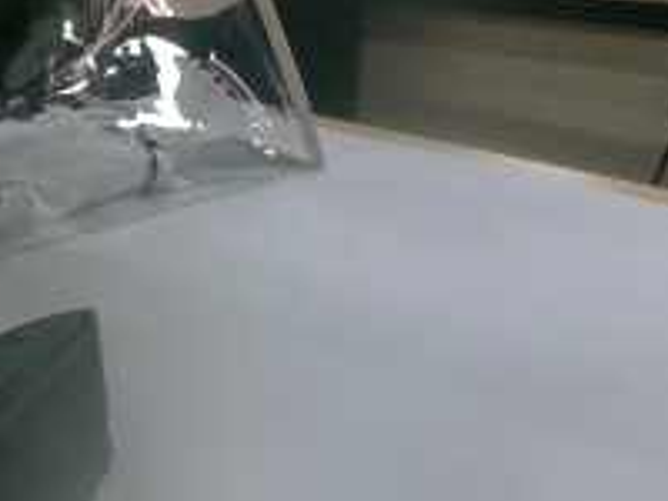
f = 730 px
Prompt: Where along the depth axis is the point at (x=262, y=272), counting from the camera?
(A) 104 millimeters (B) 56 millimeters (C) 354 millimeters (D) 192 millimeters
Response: (C)

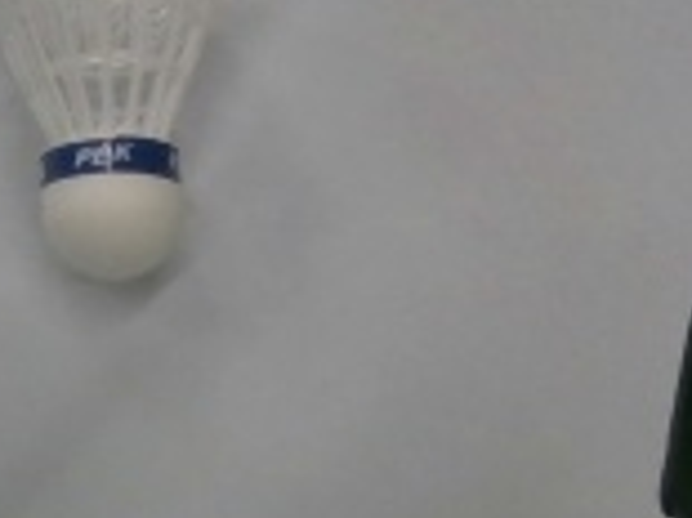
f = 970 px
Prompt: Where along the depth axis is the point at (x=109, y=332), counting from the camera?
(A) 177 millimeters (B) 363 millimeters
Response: (A)

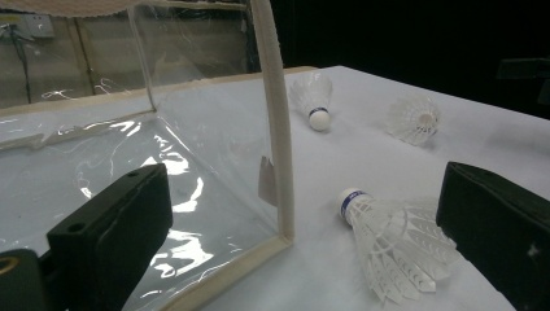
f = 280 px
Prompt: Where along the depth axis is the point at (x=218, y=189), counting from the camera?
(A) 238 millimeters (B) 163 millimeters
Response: (A)

